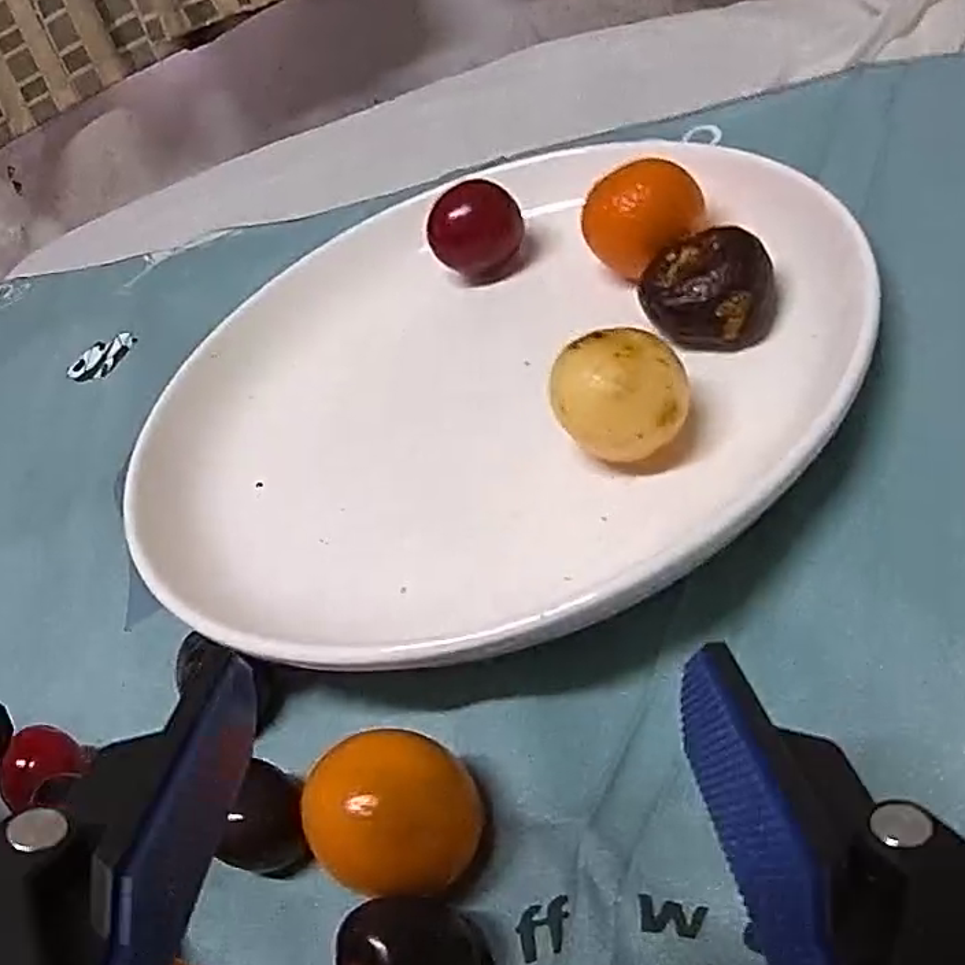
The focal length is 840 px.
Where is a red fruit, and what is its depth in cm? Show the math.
Location: (474, 229)
Opposite edges: (440, 193), (515, 268)
Size in the image = sqrt((515 - 440)^2 + (268 - 193)^2) = 106 px
Physical size ≈ 4.3 cm
Depth = focal length * physical size / size in the image = 840 * 4.3 / 106 = 34.1 cm
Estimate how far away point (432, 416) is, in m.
0.293
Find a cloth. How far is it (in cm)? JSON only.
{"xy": [609, 798], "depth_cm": 16.5}
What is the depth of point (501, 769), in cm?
18.1
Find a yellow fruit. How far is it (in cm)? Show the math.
Location: (620, 392)
Opposite edges: (569, 438), (679, 359)
Size in the image = sqrt((679 - 569)^2 + (438 - 359)^2) = 135 px
Physical size ≈ 3.7 cm
Depth = focal length * physical size / size in the image = 840 * 3.7 / 135 = 23.0 cm
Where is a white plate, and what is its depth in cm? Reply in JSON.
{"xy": [344, 540], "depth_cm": 25.7}
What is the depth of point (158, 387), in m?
0.395
